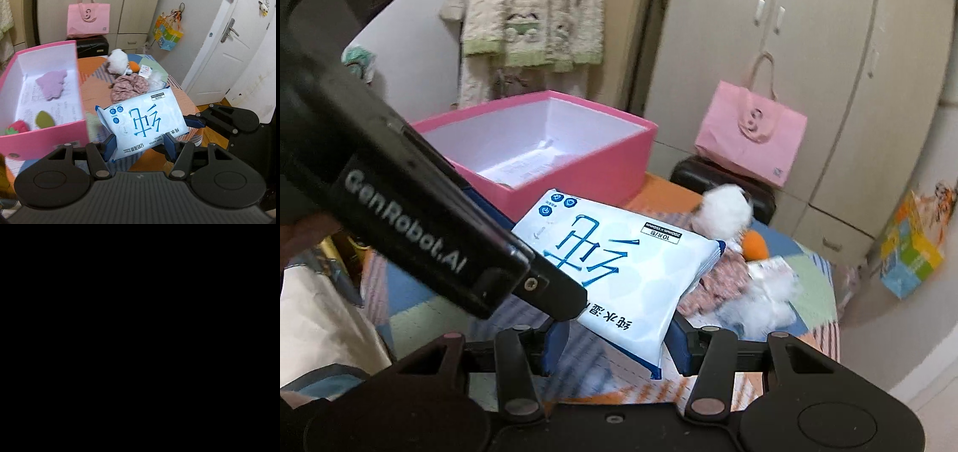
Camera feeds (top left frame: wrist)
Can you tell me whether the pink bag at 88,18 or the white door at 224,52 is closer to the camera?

pink bag

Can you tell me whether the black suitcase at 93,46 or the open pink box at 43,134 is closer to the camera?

open pink box

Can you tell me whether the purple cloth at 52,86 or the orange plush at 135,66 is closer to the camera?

purple cloth

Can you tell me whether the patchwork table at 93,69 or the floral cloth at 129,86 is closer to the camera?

floral cloth

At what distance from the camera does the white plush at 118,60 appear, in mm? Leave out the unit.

372

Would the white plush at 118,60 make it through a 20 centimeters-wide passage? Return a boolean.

True

